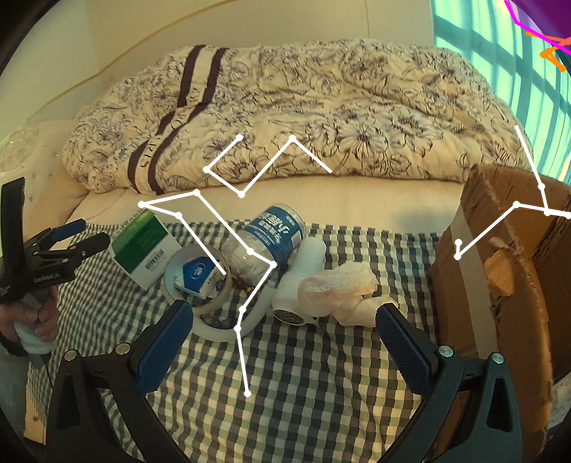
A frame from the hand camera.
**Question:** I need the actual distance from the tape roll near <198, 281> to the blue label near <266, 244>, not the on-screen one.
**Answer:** 0.093 metres

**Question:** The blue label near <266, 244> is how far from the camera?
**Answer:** 0.224 metres

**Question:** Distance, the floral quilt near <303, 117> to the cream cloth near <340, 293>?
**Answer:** 0.332 metres

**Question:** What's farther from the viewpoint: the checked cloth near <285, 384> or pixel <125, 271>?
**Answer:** pixel <125, 271>

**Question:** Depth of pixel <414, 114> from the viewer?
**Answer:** 0.315 metres

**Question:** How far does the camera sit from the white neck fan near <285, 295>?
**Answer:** 0.195 metres

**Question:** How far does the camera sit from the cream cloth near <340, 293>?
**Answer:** 0.167 metres

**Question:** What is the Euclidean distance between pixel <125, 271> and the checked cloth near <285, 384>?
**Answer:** 0.241 metres

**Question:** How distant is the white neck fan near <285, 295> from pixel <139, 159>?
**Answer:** 0.518 metres

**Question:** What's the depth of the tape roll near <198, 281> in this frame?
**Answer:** 0.237 metres

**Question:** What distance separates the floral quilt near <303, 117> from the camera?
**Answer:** 0.364 metres

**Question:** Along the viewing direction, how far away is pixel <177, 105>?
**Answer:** 0.540 metres

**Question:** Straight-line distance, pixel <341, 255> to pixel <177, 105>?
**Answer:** 0.666 metres

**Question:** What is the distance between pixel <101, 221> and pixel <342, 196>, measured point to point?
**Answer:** 0.604 metres

